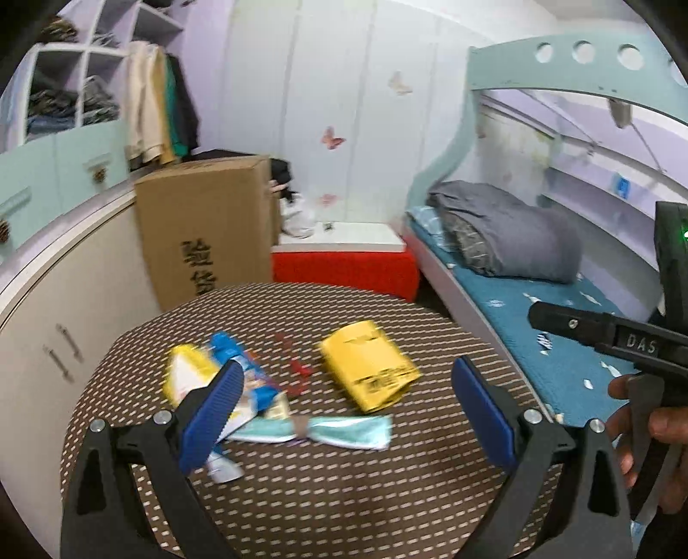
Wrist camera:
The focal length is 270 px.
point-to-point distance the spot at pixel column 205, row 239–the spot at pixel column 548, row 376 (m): 1.18
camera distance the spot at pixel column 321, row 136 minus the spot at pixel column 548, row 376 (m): 0.65
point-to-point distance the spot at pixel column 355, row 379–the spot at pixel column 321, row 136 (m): 1.37
